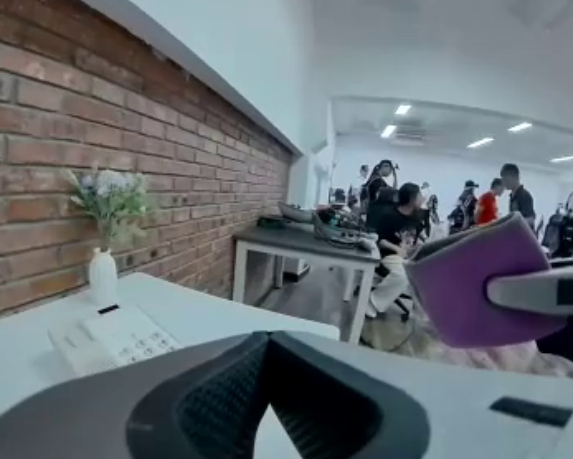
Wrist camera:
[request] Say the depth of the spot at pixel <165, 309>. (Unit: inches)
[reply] Around 20.6 inches.
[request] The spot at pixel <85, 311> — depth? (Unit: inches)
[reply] The depth is 17.1 inches.
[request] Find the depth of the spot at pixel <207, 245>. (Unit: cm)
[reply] Depth: 113.6 centimeters.
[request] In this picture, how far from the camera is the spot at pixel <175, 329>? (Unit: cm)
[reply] About 46.1 centimeters.
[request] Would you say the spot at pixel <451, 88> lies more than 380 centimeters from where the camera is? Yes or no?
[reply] no
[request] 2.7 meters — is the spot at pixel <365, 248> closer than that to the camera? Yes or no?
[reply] yes
